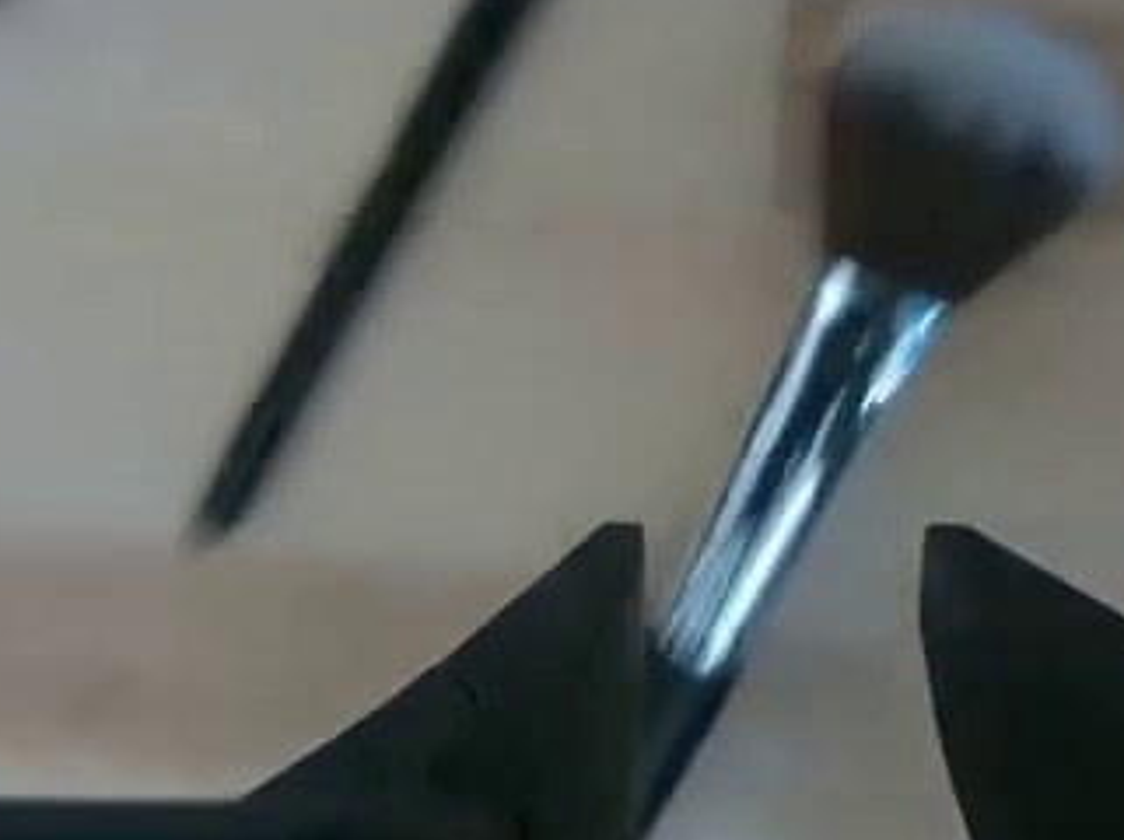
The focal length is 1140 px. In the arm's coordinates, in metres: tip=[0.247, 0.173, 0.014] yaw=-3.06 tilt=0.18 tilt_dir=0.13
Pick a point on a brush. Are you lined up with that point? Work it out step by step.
Brush: at (971, 131)
Spot straight below the gripper: (808, 442)
Offset right in the image ≈ 0.015 m
Offset up in the image ≈ 0.037 m
Image right, in the arm's axes = (cos(yaw), sin(yaw)) = (cos(-3.06), sin(-3.06)) = (-0.997, -0.082)
Image up, in the arm's axes = (-sin(yaw), cos(yaw)) = (0.082, -0.997)
Move = offset right × image right + offset up × image up = 0.015 × (-0.997, -0.082) + 0.037 × (0.082, -0.997) = (-0.012, -0.038) m
Goal = tip + move = (0.247, 0.173) + (-0.012, -0.038) = (0.235, 0.135) m
Distance to move = √((-0.012)² + (-0.038)²) = 0.040 m
Lined up (within 0.02 m)? 0.040 ≥ 0.02, so no
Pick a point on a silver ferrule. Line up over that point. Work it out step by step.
Silver ferrule: at (870, 323)
Spot straight below the gripper: (808, 442)
Offset right in the image ≈ 0.006 m
Offset up in the image ≈ 0.015 m
Image right, in the arm's axes = (cos(yaw), sin(yaw)) = (cos(-3.06), sin(-3.06)) = (-0.997, -0.082)
Image up, in the arm's axes = (-sin(yaw), cos(yaw)) = (0.082, -0.997)
Move = offset right × image right + offset up × image up = 0.006 × (-0.997, -0.082) + 0.015 × (0.082, -0.997) = (-0.005, -0.015) m
Goal = tip + move = (0.247, 0.173) + (-0.005, -0.015) = (0.242, 0.158) m
Distance to move = √((-0.005)² + (-0.015)²) = 0.016 m
Lined up already (within 0.02 m)? 0.016 < 0.02, so yes
